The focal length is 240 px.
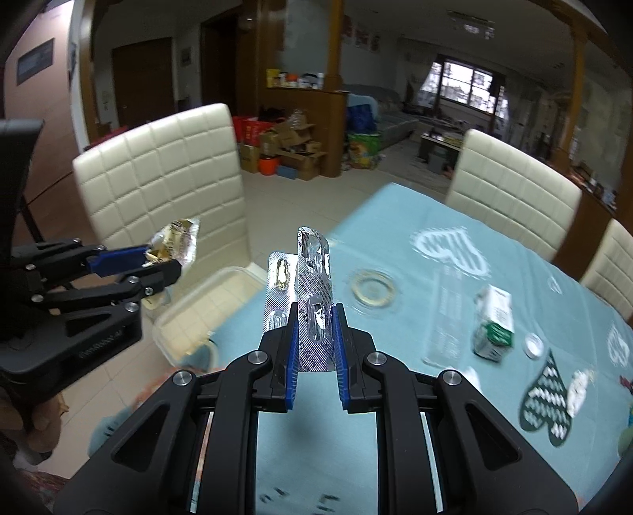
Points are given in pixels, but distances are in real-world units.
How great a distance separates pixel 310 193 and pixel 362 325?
1866mm

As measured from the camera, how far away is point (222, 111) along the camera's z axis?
18.37 inches

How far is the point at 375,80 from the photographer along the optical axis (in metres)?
3.704

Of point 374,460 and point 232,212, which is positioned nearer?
point 374,460

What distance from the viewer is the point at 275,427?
0.192 meters

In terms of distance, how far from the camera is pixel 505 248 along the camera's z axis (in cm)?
42.2

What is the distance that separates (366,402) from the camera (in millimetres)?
61

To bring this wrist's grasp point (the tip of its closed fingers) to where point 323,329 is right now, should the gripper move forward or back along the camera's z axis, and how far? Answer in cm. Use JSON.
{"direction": "back", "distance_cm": 2.1}

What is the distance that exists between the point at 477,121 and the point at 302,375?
6.075 metres

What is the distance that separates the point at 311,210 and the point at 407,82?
4846 mm

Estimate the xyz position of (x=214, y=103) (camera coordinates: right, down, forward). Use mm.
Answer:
(-1420, -2111, 2720)

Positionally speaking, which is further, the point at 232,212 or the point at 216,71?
the point at 216,71

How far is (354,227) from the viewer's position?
435 mm

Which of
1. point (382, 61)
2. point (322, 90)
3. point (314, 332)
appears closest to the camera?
point (314, 332)

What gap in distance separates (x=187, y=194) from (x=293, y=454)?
53.6 cm

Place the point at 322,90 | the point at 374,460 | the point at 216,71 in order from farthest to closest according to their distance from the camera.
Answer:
1. the point at 216,71
2. the point at 322,90
3. the point at 374,460

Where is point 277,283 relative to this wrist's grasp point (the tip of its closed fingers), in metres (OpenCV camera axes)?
(-0.023, -0.020, 0.007)

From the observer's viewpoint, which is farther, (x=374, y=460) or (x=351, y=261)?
(x=351, y=261)

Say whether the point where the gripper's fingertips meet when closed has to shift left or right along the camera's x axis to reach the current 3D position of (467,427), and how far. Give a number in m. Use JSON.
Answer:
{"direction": "right", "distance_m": 0.037}

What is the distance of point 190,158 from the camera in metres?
0.461

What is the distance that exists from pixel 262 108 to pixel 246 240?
2032mm

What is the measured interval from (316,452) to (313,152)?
7.351 feet

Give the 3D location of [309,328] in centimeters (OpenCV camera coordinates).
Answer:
(-0.3, 3.3, 10.7)

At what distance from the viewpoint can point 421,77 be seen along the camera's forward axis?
4.045m

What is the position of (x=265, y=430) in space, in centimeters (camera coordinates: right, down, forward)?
(-4.9, 17.0, 18.9)

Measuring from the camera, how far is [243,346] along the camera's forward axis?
258mm

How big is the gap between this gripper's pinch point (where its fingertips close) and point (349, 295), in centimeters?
19.8
